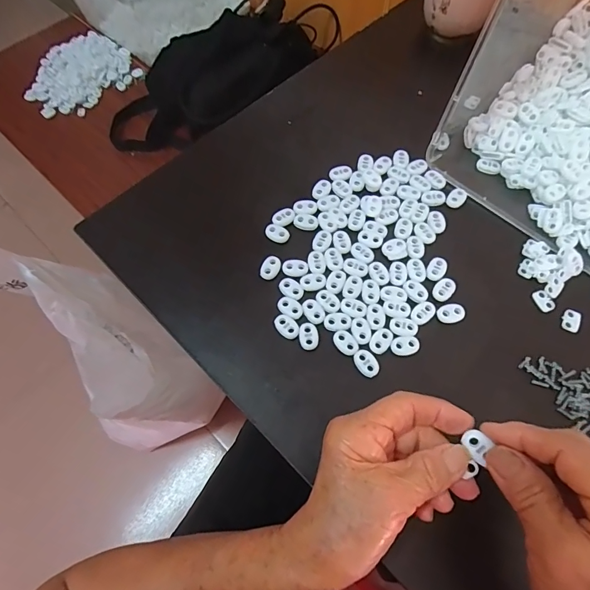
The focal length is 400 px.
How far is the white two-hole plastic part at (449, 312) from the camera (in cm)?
32.9
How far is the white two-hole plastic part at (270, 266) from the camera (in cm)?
34.7
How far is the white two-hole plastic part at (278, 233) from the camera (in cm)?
36.3
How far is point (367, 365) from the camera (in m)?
0.310
